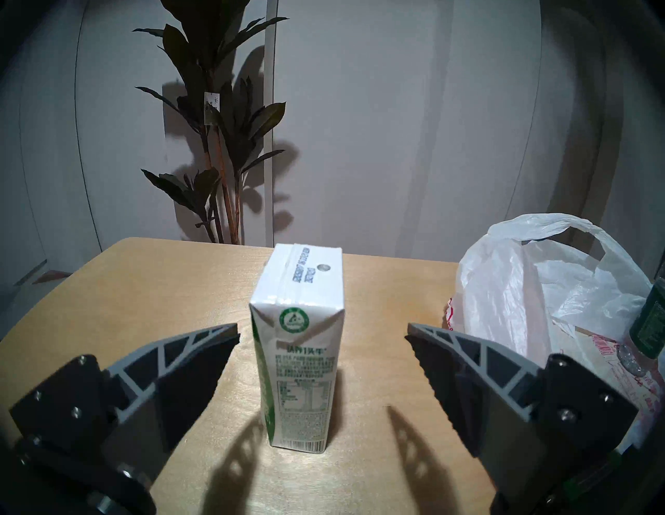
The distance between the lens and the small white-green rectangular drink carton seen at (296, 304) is 9 centimetres.
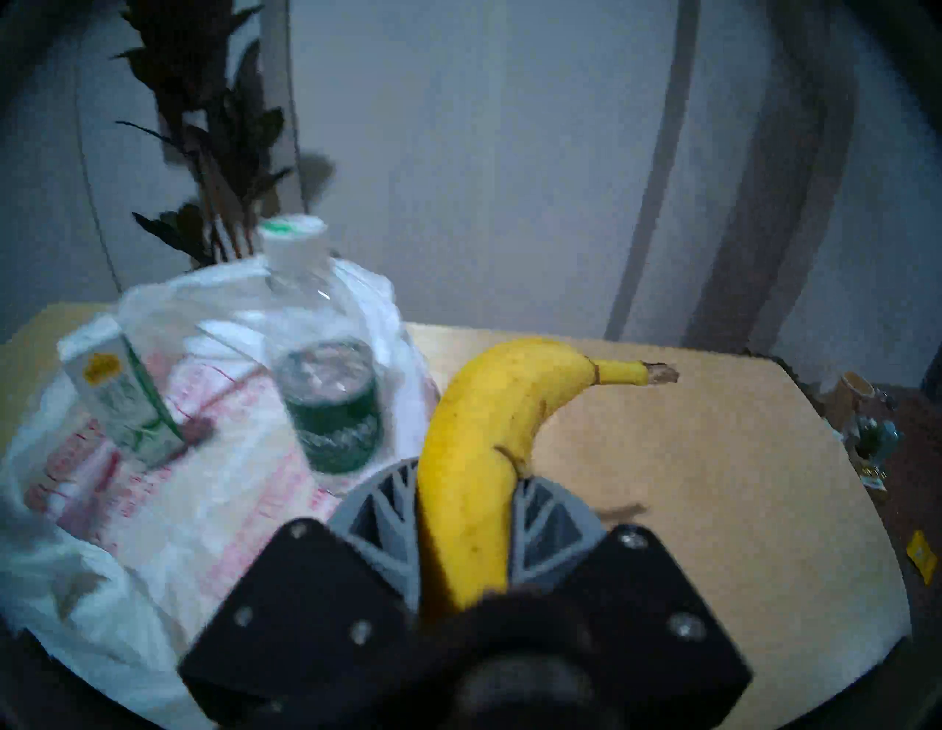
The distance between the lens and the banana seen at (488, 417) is 11 centimetres.
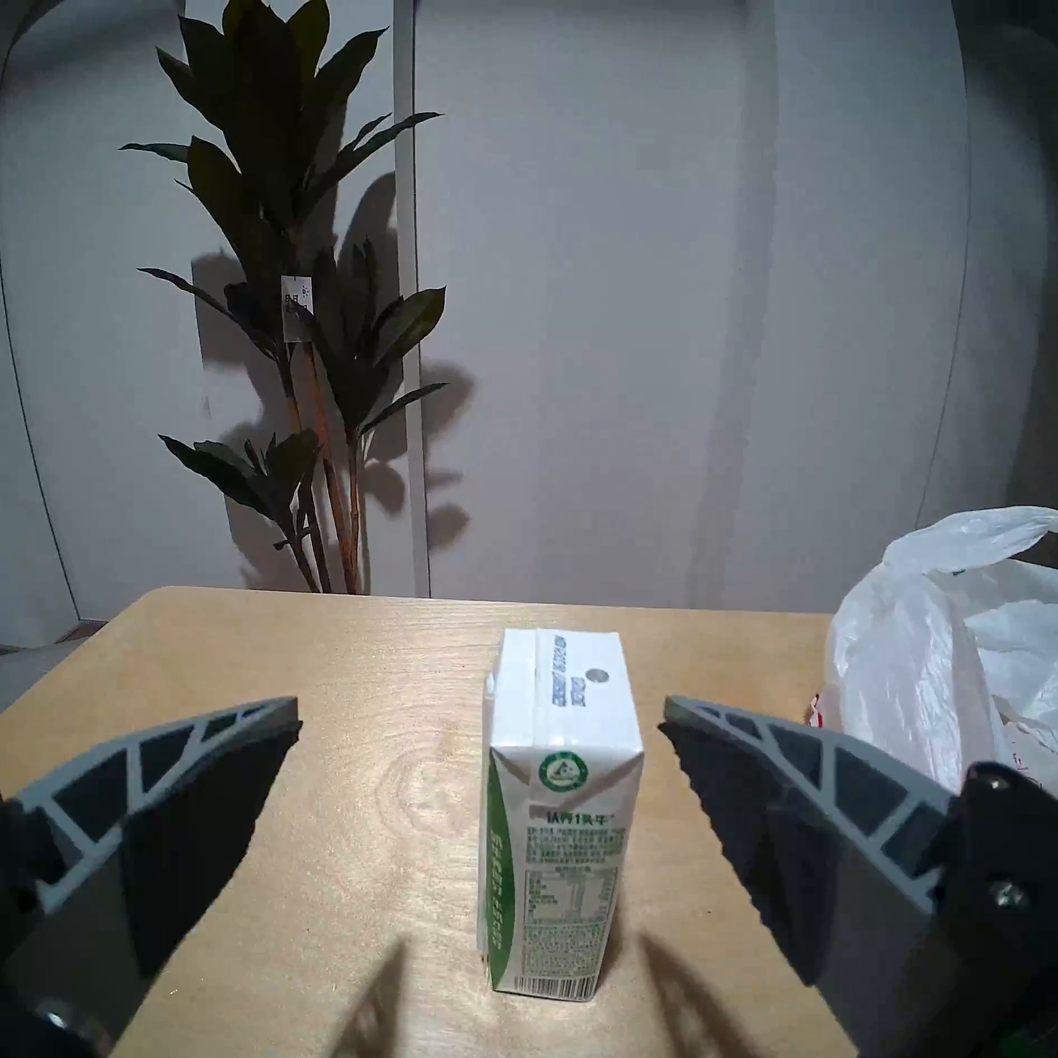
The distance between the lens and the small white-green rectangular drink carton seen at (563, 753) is 12 centimetres.
